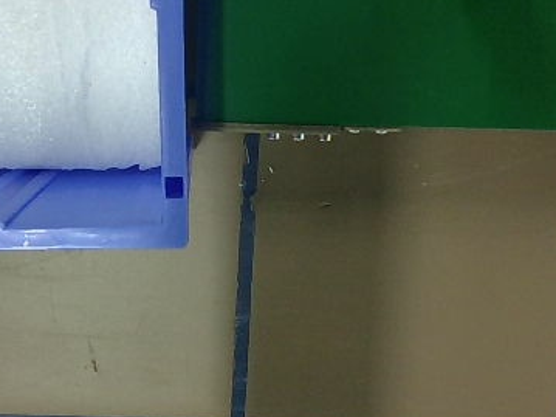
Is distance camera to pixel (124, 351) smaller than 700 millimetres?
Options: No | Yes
Yes
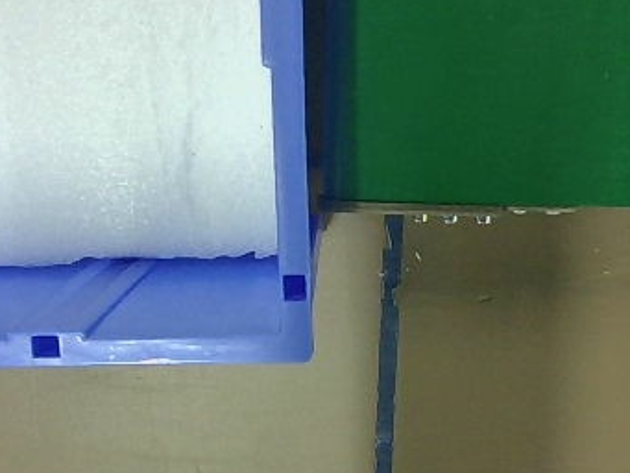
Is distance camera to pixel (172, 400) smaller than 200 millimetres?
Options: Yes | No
No
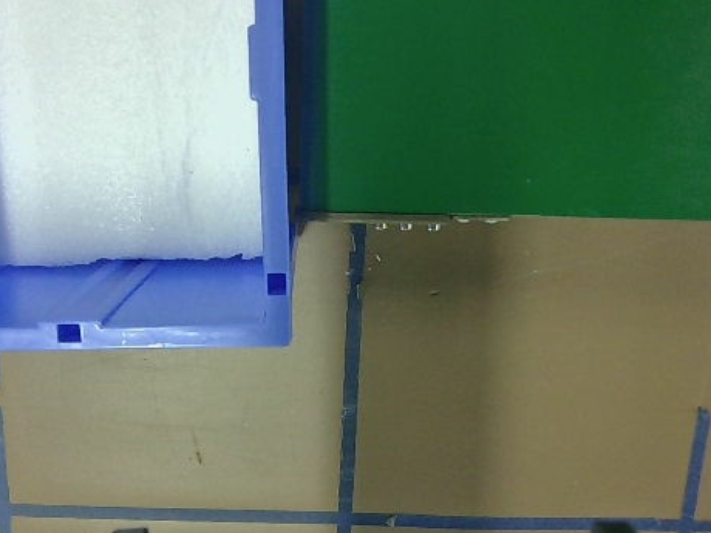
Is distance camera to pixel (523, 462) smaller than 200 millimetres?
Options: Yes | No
No
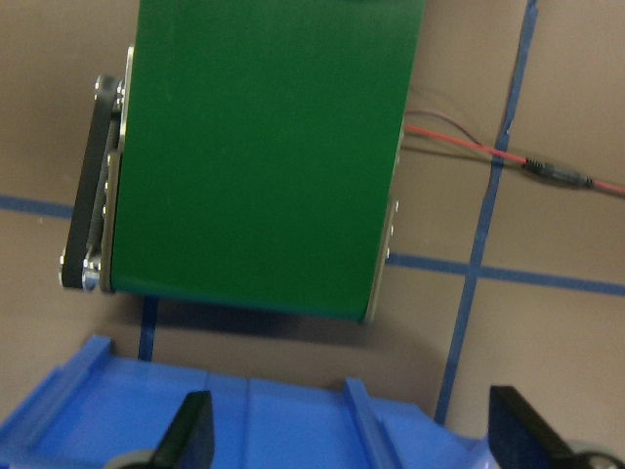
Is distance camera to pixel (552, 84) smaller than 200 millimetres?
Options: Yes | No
No
